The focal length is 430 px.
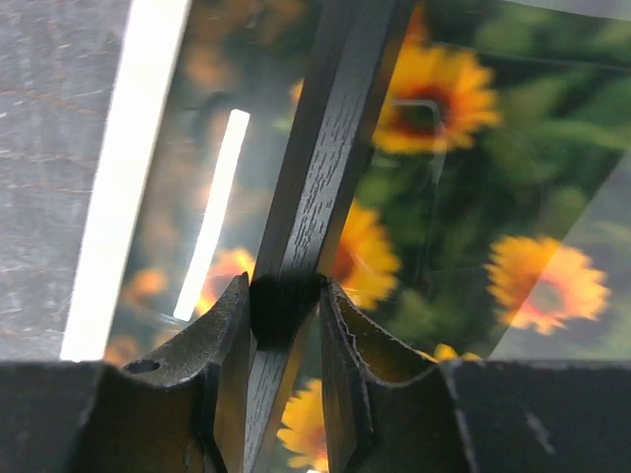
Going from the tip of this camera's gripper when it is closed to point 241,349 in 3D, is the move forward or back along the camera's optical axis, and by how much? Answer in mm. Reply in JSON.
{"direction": "back", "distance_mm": 45}

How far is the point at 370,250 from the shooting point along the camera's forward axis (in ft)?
0.612

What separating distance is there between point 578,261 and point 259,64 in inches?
5.93

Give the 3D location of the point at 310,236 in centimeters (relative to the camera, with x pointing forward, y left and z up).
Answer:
(13.2, 0.2, 0.0)

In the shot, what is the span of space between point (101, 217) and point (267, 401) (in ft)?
0.433

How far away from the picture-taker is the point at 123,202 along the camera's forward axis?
20.5 cm

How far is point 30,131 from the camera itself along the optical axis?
20.8 centimetres

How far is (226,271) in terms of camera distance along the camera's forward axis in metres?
0.202

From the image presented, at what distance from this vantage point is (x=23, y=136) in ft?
0.689

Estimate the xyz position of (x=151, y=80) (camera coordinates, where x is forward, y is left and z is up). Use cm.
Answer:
(18.8, 7.4, 7.1)

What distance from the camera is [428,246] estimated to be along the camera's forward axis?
18.1 centimetres

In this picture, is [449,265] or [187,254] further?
[187,254]

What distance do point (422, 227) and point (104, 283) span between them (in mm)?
163

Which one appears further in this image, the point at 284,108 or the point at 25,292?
the point at 25,292

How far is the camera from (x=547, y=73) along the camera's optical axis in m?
0.160

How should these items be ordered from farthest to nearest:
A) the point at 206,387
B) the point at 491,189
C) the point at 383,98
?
the point at 491,189 → the point at 383,98 → the point at 206,387

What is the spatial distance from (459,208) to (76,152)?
0.183m

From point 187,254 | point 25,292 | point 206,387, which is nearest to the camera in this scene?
point 206,387

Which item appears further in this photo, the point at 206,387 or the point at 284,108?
the point at 284,108

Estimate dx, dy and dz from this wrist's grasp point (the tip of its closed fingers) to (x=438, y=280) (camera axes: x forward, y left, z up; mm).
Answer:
(35, -62, -1)

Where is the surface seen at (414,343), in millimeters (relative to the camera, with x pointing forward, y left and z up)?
(192, -44, -48)

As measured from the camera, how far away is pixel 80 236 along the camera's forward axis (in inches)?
8.52

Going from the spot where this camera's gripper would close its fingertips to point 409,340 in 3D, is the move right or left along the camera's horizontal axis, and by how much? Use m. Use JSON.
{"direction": "right", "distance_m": 0.052}

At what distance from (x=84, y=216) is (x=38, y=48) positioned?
0.273ft

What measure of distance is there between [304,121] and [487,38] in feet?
0.276

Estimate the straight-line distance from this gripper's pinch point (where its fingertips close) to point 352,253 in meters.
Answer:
0.048

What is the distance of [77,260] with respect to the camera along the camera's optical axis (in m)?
0.220
